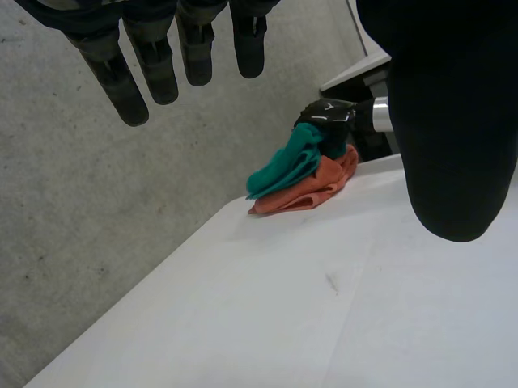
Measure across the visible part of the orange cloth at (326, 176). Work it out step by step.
Physical size ~ 22.7 cm
Opposite edges: (272, 213), (358, 155)
Apparent size = sqrt((358 - 272)**2 + (213 - 155)**2) = 104 px
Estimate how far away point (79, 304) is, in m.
0.63
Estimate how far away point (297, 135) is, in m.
0.61
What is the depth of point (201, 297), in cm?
52.0
